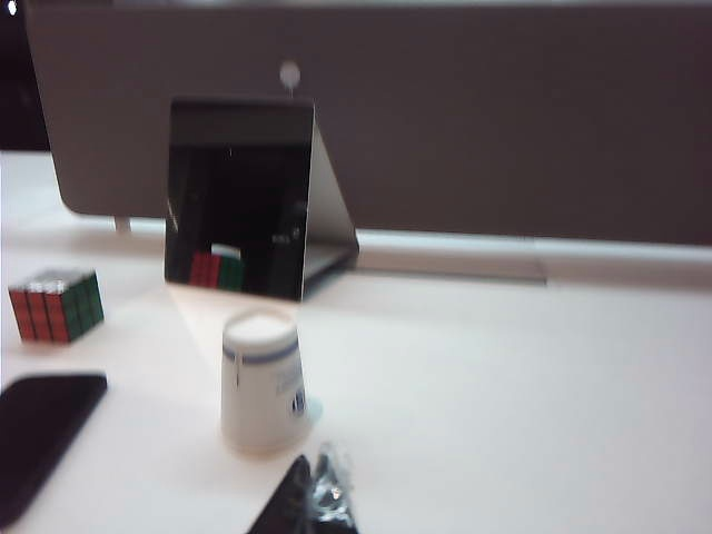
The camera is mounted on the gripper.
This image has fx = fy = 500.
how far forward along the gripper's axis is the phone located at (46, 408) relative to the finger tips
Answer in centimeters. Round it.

21 cm ahead.

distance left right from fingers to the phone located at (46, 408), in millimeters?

Estimate: 244 mm to the left.

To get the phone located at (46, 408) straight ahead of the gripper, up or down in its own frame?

It's down.

